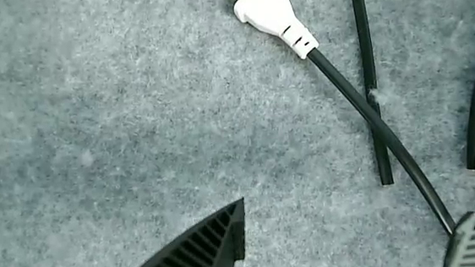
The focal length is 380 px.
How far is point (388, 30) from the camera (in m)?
0.176
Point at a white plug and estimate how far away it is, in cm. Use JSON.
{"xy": [265, 7], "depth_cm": 16.7}
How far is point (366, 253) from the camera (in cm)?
17.2
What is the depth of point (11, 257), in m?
0.178
